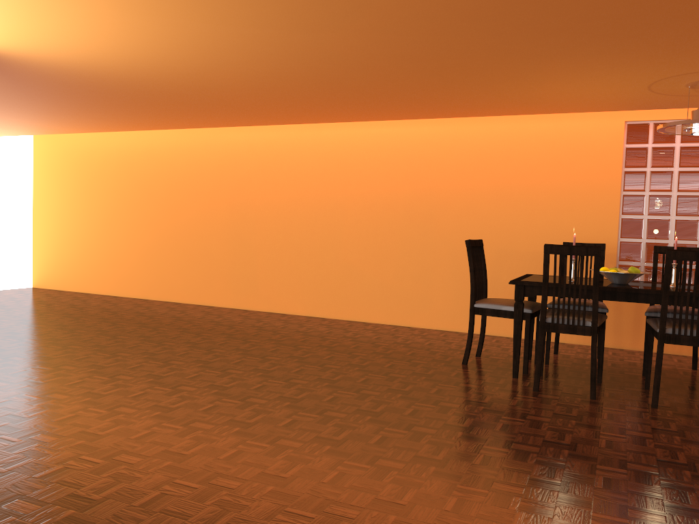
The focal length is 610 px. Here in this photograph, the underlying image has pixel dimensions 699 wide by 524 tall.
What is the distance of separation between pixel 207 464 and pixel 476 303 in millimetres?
2189

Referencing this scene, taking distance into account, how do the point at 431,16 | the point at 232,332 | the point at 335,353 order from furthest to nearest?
the point at 232,332 → the point at 335,353 → the point at 431,16

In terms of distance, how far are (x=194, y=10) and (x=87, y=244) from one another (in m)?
4.97

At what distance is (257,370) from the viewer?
3.51 m

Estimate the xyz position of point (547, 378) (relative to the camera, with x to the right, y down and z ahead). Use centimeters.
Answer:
(117, 69, 358)

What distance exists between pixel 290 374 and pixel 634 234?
284 cm

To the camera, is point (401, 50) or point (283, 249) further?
point (283, 249)

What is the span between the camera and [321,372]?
3.54m

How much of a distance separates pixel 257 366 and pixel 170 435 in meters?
1.22

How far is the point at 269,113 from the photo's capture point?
473 cm

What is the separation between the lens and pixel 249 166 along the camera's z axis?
589 centimetres

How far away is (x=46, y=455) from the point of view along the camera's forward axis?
216 cm

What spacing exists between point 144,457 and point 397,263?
341 centimetres

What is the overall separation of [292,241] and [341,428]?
3.32m

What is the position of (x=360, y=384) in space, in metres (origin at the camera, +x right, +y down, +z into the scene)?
(0.06, 0.67, 3.29)

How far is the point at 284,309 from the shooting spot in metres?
5.79

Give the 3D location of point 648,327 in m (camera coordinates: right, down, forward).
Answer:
(1.68, 0.37, 3.39)

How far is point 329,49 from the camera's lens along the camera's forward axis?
295 centimetres

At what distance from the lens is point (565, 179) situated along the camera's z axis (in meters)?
4.72

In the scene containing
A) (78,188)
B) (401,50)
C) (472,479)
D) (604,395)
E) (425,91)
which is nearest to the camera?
(472,479)

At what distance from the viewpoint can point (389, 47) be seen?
2.88 metres

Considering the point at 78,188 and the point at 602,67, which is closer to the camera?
the point at 602,67

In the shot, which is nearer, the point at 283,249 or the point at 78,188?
the point at 283,249
